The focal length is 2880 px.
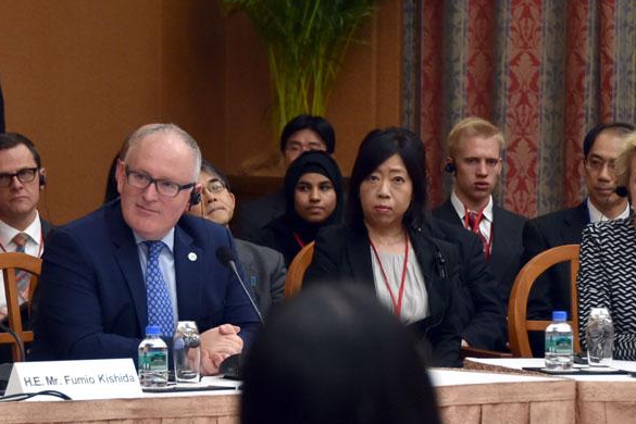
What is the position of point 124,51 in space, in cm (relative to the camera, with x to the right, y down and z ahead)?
(-99, -82, 1472)

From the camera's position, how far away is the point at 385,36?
51.2ft

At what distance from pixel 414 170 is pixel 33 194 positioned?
1.95m

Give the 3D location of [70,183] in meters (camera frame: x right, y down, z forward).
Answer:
(-1.22, -0.14, 14.15)

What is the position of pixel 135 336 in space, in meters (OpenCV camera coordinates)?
(-0.47, 0.32, 7.42)

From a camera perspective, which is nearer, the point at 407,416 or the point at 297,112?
the point at 407,416

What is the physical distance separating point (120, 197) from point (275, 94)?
7.50 meters

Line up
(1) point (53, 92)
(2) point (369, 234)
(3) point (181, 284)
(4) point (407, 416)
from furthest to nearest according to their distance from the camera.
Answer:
1. (1) point (53, 92)
2. (2) point (369, 234)
3. (3) point (181, 284)
4. (4) point (407, 416)

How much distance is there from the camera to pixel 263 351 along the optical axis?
7.57ft

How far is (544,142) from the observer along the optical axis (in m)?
15.1

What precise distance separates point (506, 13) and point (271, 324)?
42.0ft

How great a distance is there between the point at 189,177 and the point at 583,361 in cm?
111

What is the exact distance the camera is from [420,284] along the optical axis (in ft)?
28.7

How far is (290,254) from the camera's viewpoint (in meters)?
11.1

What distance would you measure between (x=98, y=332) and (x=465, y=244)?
233 cm

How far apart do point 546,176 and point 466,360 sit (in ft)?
25.2

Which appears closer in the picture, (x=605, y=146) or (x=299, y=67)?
(x=605, y=146)

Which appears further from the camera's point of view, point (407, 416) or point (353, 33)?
point (353, 33)

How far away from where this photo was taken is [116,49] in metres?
14.6

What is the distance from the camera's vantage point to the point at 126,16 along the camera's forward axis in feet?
48.3

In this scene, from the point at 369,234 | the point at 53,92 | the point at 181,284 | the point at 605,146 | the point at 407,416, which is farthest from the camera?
the point at 53,92

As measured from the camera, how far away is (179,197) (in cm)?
740

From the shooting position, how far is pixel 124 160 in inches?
295
